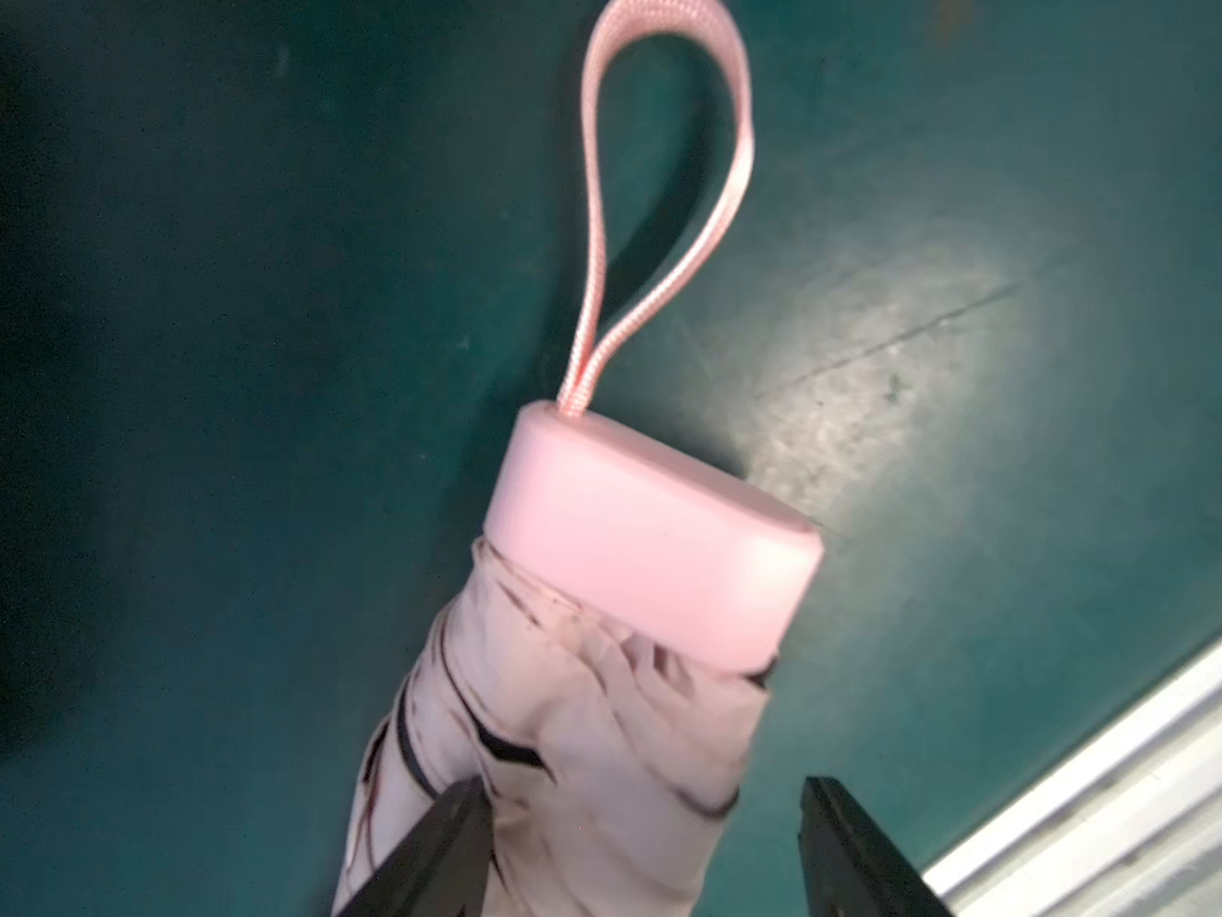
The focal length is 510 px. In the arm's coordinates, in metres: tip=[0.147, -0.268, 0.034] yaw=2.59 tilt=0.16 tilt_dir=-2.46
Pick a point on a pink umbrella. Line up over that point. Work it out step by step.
Pink umbrella: at (596, 715)
Where the gripper would land: (647, 790)
Gap right in the image ~ -0.008 m
Gap up in the image ~ 0.019 m
Image right, in the arm's axes = (cos(yaw), sin(yaw)) = (cos(2.59), sin(2.59)) = (-0.852, 0.524)
Image up, in the arm's axes = (-sin(yaw), cos(yaw)) = (-0.524, -0.852)
Move = gap right * image right + gap up * image up = -0.008 * (-0.852, 0.524) + 0.019 * (-0.524, -0.852) = (-0.003, -0.020) m
Goal = tip + move = (0.147, -0.268) + (-0.003, -0.020) = (0.144, -0.288) m
Distance to move = sqrt((-0.003)**2 + (-0.020)**2) = 0.02022 m
Already lined up (within 0.02 m)? 0.02022 >= 0.02, so no
